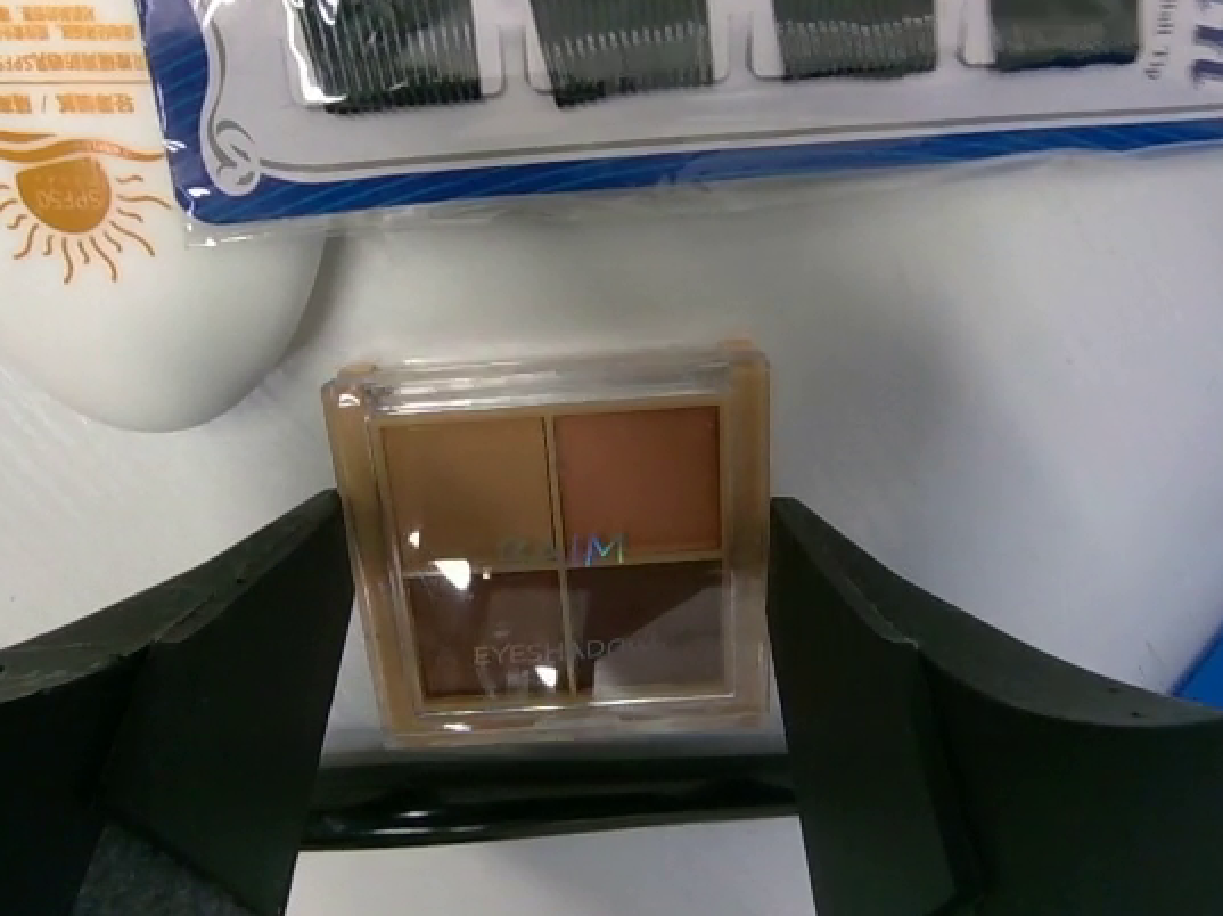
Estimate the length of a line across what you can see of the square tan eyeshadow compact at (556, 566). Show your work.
Real size: about 6.3 cm
Opposite edges: (544, 358), (566, 720)
Size in pixels = sqrt((566 - 544)^2 + (720 - 358)^2) = 363 px
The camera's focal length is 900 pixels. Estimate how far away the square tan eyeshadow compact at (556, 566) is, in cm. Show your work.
Distance from the camera = focal length * real size / size in pixels = 900 * 6.3 / 363 = 15.6 cm
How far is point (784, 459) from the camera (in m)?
0.150
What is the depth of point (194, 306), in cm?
12.0
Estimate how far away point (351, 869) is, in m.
0.177
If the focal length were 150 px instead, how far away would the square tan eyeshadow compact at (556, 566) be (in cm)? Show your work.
Distance from the camera = focal length * real size / size in pixels = 150 * 6.3 / 363 = 2.6 cm
